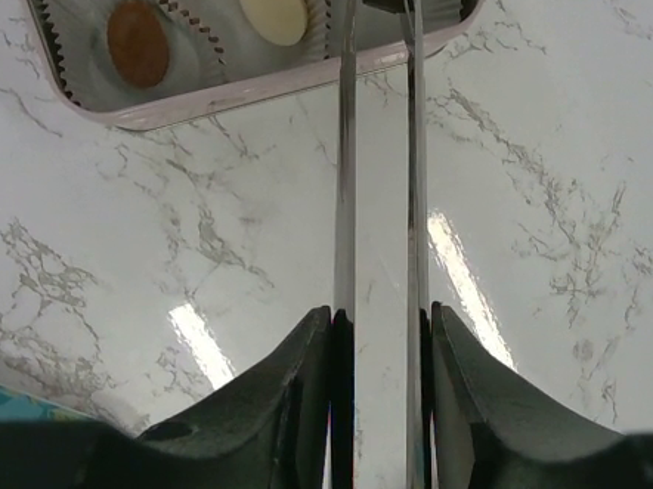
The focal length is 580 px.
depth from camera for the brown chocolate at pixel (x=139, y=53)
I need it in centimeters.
It's roughly 26 centimeters from the lens.

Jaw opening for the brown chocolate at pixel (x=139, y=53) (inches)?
Just about 1 inch.

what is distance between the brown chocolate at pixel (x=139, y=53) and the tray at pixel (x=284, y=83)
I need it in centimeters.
About 7 centimeters.

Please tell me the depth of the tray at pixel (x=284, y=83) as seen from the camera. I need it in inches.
Looks like 10 inches.

